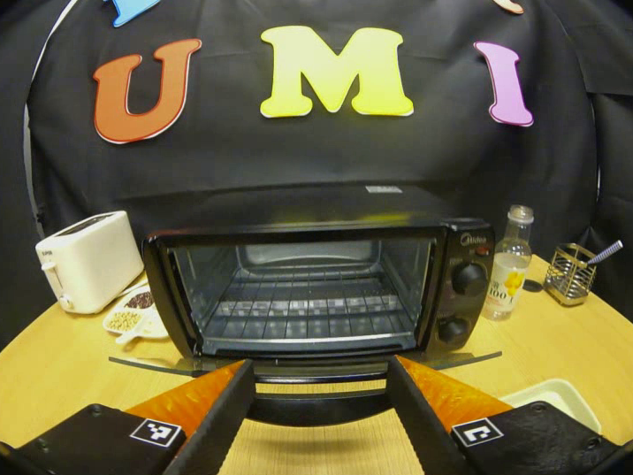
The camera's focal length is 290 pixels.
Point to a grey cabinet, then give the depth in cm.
grey cabinet not visible
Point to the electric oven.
<319, 288>
